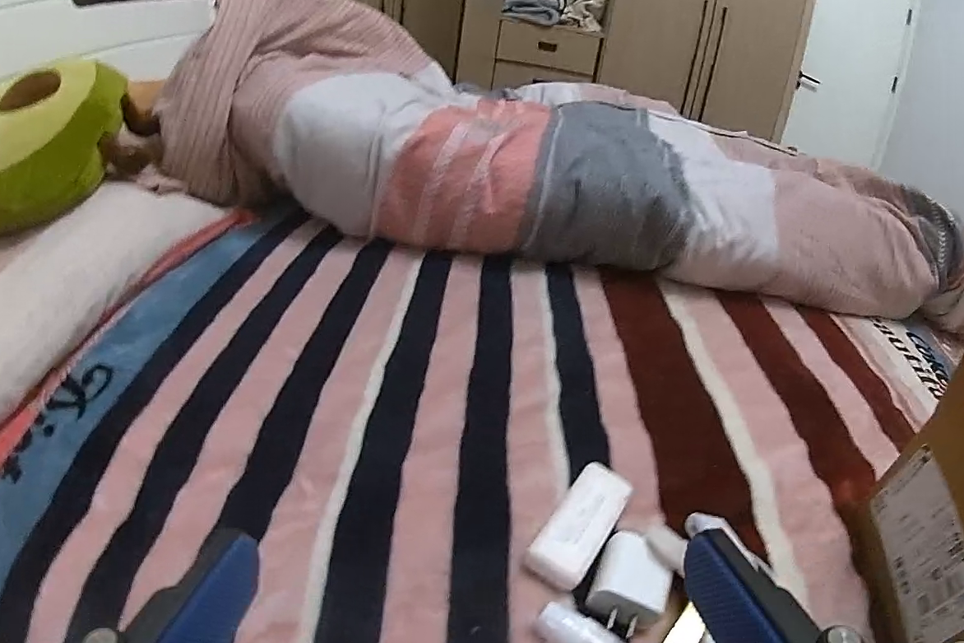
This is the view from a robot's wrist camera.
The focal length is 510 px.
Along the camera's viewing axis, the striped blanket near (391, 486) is 31 centimeters out.
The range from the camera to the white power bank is 28 centimeters.
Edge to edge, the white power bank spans 3 centimeters.
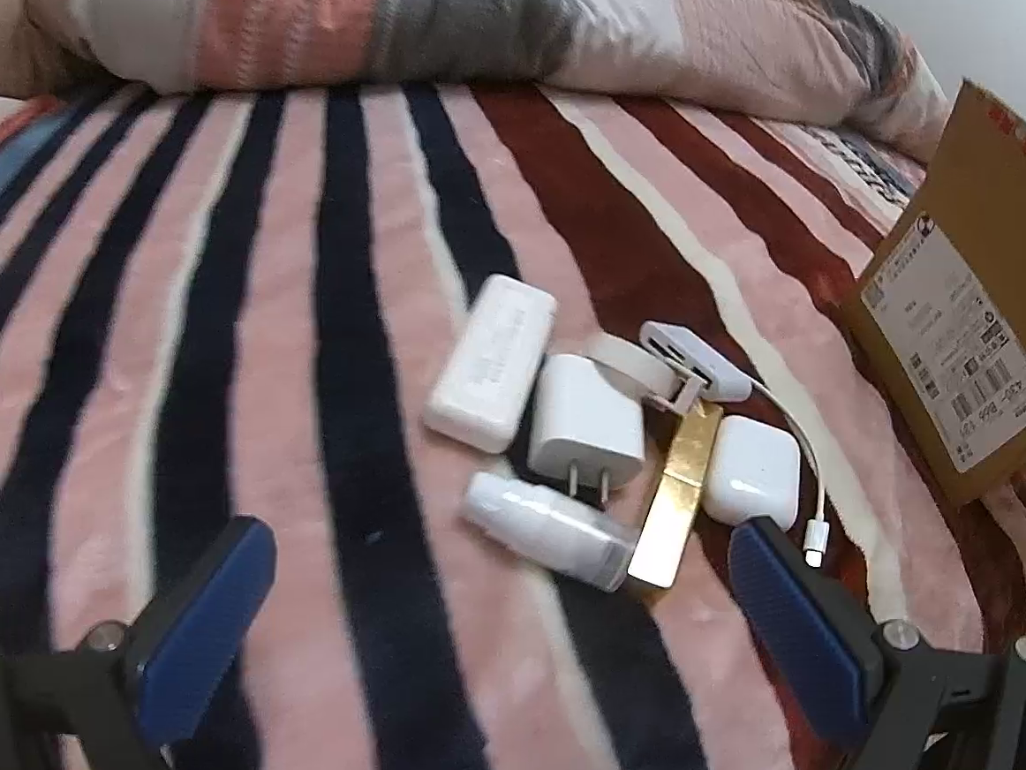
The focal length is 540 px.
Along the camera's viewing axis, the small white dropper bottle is 17 centimeters out.
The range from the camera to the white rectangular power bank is 21 centimeters.
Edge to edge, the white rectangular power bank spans 4 centimeters.
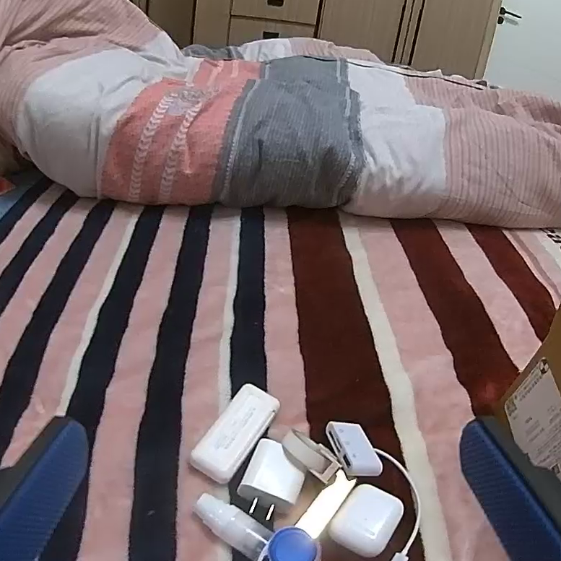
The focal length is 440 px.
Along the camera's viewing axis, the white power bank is 33 centimeters out.
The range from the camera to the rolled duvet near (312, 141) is 56 centimeters.
